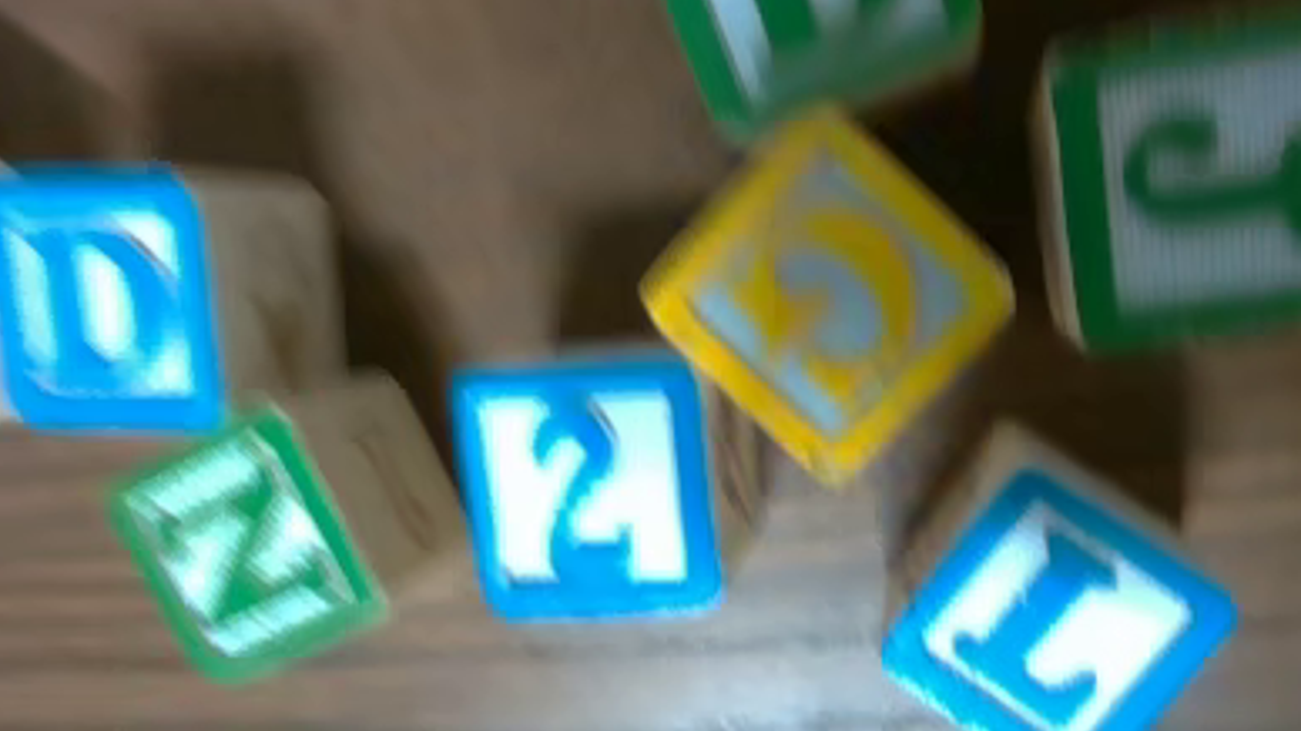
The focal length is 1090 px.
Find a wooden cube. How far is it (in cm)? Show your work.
Location: (829, 296)
Edges: (722, 191), (934, 396)
Apparent span = √((934 - 722)² + (396 - 191)²) = 295 px
True span ≈ 3.2 cm
Distance = focal length · true span / apparent span = 1090 · 3.2 / 295 = 11.8 cm
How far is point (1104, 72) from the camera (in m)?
0.109
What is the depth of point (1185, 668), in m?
0.122
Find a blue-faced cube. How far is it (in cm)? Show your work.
Location: (1061, 622)
Edges: (973, 729), (1129, 503)
Apparent span = √((1129 - 973)² + (729 - 503)²) = 275 px
True span ≈ 3.1 cm
Distance = focal length · true span / apparent span = 1090 · 3.1 / 275 = 12.3 cm
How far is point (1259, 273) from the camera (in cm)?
11.1
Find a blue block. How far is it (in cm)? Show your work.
Location: (578, 427)
Edges: (574, 359), (601, 619)
Apparent span = √((601 - 574)² + (619 - 359)²) = 261 px
True span ≈ 3.1 cm
Distance = focal length · true span / apparent span = 1090 · 3.1 / 261 = 12.9 cm
